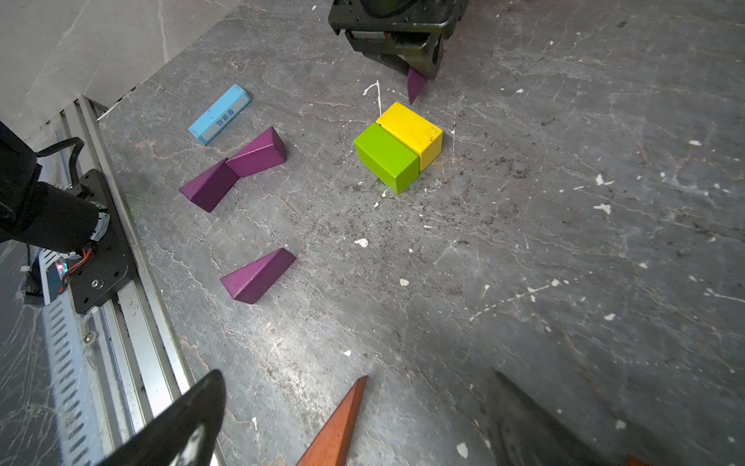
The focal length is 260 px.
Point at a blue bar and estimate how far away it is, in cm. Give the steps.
Pixel: (219, 114)
Edge pixels: (196, 138), (245, 90)
Apparent size = √((245 − 196)² + (138 − 90)²) = 69 px
Real size ≈ 8.6 cm
Distance = focal length × real size / apparent size = 260 × 8.6 / 69 = 32.4 cm
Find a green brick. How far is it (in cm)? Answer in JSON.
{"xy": [387, 157], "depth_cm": 23.8}
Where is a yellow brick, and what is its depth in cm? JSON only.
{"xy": [410, 126], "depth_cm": 24.3}
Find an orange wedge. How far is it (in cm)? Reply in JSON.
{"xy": [338, 423], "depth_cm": 17.0}
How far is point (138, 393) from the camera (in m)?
0.241
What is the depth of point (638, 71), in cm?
24.7
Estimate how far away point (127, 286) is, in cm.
28.8
